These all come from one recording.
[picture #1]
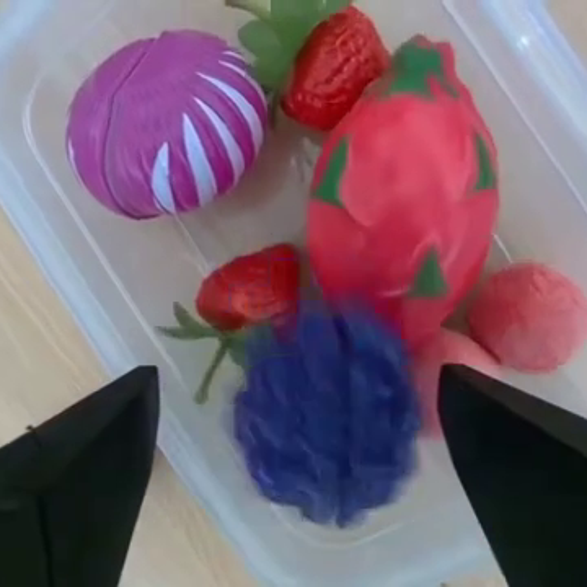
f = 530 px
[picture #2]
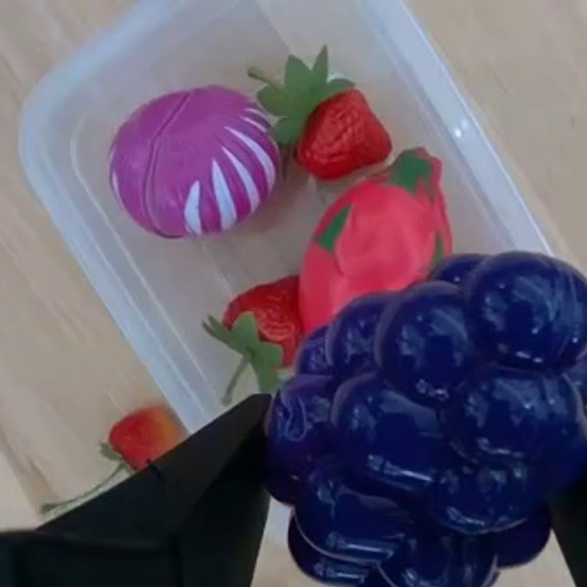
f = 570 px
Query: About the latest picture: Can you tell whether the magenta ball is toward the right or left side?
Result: left
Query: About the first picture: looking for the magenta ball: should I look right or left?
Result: left
